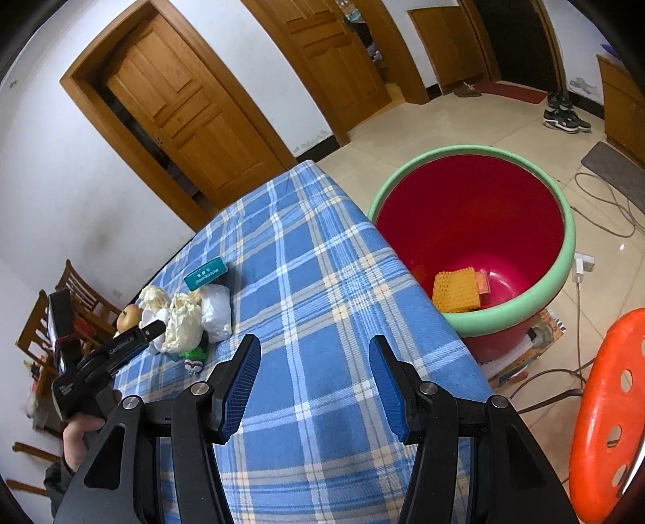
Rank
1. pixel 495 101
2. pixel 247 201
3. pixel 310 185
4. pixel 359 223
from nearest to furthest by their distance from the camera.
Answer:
pixel 359 223 → pixel 310 185 → pixel 247 201 → pixel 495 101

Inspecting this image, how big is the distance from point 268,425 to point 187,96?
215.0 cm

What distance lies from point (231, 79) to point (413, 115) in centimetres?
139.1

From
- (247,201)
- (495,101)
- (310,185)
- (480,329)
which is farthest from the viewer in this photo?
(495,101)

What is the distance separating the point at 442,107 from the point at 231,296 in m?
2.12

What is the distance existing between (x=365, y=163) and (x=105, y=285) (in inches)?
98.06

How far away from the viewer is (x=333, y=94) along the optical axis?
5.524 ft

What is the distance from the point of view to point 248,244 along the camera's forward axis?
34.6 cm

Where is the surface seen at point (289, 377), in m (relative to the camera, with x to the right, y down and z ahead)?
(-0.022, 0.080, 0.186)

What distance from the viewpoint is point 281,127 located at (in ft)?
5.05

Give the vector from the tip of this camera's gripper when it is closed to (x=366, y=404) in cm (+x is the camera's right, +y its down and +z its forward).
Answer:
(3.1, 4.7, 1.6)

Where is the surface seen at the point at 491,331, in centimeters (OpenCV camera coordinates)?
(12.8, 4.1, 14.7)

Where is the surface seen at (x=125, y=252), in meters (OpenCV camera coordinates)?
(-1.648, -0.200, 1.674)

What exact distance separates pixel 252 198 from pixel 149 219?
1.71m

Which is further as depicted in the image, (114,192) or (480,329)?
(114,192)

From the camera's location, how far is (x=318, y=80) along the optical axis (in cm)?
155.4

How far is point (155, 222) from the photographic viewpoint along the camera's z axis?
1.65 m

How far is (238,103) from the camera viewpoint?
55.21 inches

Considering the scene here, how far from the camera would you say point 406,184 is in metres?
0.30

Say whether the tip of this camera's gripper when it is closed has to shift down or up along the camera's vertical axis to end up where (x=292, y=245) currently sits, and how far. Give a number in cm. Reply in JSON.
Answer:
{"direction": "up", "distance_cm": 7.2}

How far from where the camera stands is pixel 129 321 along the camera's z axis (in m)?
0.33

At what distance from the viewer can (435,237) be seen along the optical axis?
360 millimetres

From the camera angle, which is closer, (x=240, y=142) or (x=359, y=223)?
(x=359, y=223)

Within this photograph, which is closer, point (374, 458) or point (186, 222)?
point (374, 458)

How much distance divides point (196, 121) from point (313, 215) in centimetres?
195.0

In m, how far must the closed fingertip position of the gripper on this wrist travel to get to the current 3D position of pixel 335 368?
0.05

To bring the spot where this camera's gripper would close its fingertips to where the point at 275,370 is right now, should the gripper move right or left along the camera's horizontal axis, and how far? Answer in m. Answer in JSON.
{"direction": "left", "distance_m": 0.036}
